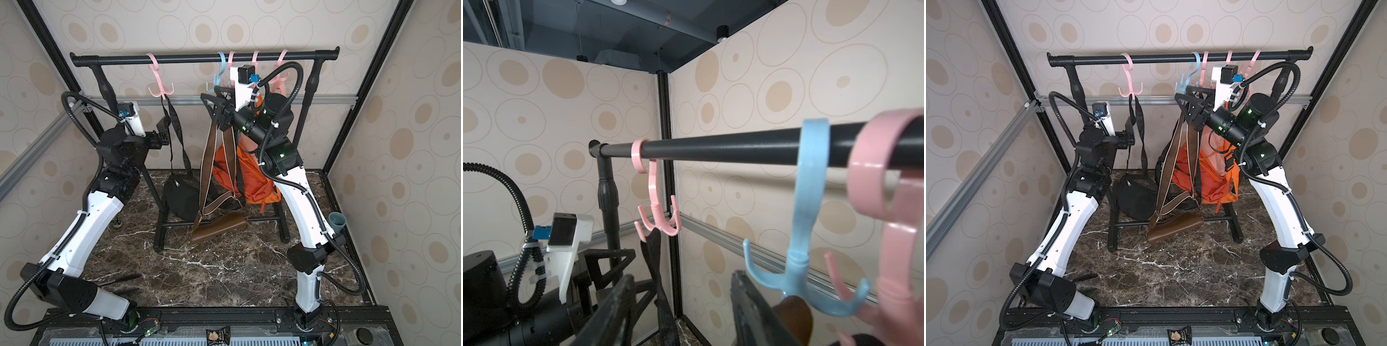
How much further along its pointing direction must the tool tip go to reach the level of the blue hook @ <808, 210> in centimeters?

0.9 centimeters

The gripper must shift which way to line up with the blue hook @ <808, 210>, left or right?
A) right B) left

A) right

